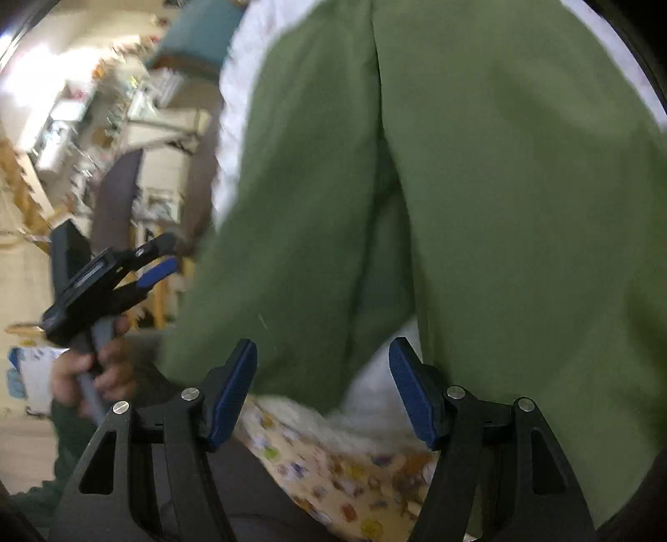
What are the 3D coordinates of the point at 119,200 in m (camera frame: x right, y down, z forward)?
(-0.648, -0.245, 0.607)

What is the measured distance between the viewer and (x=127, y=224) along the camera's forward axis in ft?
1.978

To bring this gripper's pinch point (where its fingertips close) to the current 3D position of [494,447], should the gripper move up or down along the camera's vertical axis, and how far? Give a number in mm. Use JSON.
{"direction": "down", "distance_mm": 22}

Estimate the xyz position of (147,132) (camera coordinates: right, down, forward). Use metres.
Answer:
(-1.719, -1.416, 1.791)

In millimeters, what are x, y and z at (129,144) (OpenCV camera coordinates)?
(-1837, -1267, 1683)

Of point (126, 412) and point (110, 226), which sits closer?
point (126, 412)

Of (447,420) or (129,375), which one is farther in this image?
(129,375)

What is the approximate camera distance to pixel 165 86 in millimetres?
624

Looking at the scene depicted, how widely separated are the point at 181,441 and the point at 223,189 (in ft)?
1.218

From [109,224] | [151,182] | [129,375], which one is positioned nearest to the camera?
[129,375]

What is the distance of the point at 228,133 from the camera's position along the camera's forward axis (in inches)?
14.85

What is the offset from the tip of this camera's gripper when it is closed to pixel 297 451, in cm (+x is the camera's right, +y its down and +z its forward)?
(-2.9, 15.4, 10.6)

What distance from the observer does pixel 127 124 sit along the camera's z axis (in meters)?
1.635

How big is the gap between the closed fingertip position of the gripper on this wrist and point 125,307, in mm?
245

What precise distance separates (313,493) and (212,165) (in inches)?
26.64

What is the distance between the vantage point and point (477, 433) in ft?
0.189

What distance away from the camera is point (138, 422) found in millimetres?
63

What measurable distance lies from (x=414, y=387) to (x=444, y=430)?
2.7 centimetres

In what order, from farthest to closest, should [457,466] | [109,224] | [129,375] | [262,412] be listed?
[109,224]
[262,412]
[129,375]
[457,466]

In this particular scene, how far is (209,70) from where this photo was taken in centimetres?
40.3

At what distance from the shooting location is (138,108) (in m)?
1.677

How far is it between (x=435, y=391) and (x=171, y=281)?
66.26 inches

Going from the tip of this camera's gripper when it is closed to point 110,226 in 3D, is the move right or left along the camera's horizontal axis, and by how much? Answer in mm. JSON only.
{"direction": "left", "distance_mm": 658}

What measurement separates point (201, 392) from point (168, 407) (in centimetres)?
1.5

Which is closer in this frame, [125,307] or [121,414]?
[121,414]

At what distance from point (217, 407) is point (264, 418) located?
0.805 feet

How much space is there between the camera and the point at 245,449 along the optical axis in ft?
0.884
